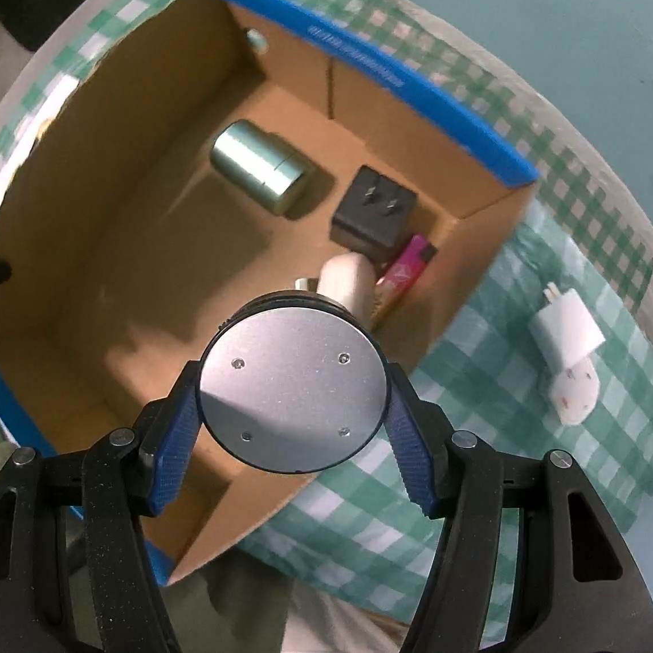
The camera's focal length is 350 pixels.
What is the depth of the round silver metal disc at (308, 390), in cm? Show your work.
Actual size: about 5.8 cm
Endpoints: (199, 390), (387, 390)
Apparent size = 387 - 199 = 188 px
Depth = focal length * actual size / apparent size = 350 * 5.8 / 188 = 10.8 cm
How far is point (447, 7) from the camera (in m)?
0.485
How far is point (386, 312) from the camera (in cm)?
23.5
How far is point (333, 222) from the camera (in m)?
0.189
